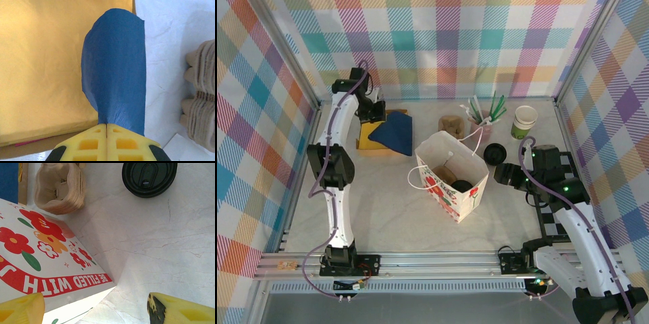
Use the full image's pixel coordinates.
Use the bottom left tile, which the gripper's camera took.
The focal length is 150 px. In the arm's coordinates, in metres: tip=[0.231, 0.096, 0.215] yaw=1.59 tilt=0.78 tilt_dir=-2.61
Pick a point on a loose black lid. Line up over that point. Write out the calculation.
Loose black lid: pixel (148, 171)
Spot straight below the gripper: (144, 282)
Error right in the picture: about 0.029 m
Error up in the picture: about 0.198 m
Picture right, in the arm's axes = (cos(yaw), sin(yaw)) = (cos(1.59), sin(1.59)) = (-0.019, 1.000)
Picture up, in the arm's axes = (-sin(yaw), cos(yaw)) = (-1.000, -0.019)
Move = error right * picture right + error up * picture up = 0.029 * (-0.019, 1.000) + 0.198 * (-1.000, -0.019) = (-0.199, 0.025) m
Goal = tip + move = (0.231, 0.096) + (-0.199, 0.025) = (0.032, 0.121) m
Length of the move = sqrt((-0.199)^2 + 0.025^2) = 0.201 m
Lined up already (within 0.02 m)? 0.201 >= 0.02, so no
